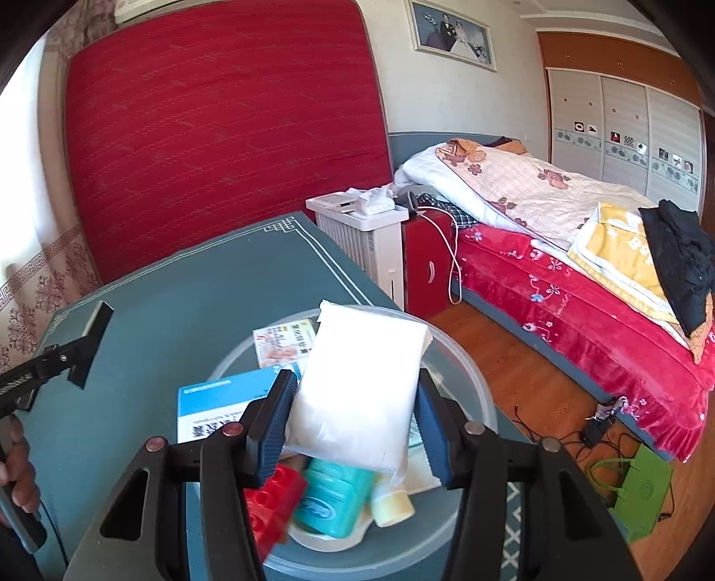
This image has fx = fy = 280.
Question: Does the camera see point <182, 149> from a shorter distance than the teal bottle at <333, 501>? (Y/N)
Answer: N

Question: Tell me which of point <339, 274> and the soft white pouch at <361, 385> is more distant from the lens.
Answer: point <339, 274>

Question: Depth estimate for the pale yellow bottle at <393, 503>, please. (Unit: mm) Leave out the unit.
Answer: 122

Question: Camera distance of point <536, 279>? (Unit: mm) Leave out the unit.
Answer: 960

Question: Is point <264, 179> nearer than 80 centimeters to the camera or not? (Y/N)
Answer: N

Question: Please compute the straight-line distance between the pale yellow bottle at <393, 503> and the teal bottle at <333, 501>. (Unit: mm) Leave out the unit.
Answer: 35

